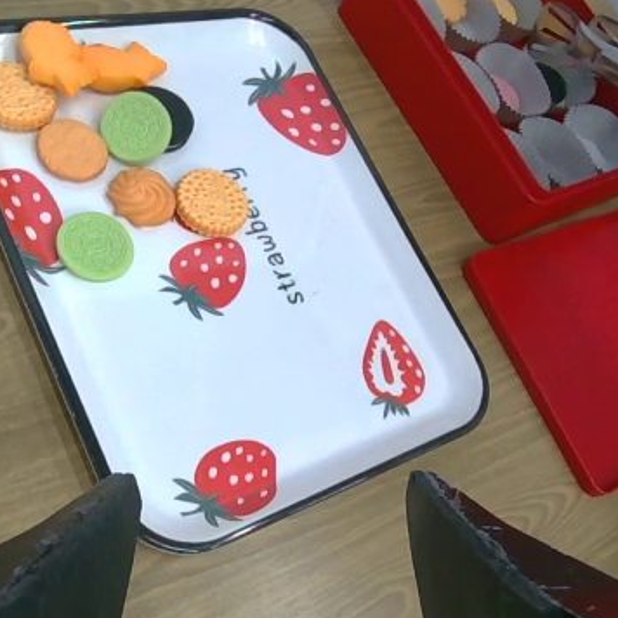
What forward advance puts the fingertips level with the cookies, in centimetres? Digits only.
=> 32.5
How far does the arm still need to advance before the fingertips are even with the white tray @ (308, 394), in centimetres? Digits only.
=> 19.3
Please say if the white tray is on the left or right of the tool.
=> right
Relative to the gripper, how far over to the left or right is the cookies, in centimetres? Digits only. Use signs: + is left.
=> +8.6
